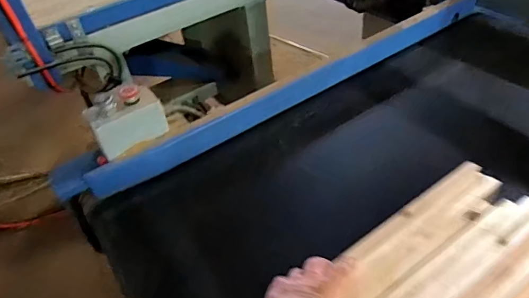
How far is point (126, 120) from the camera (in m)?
0.716
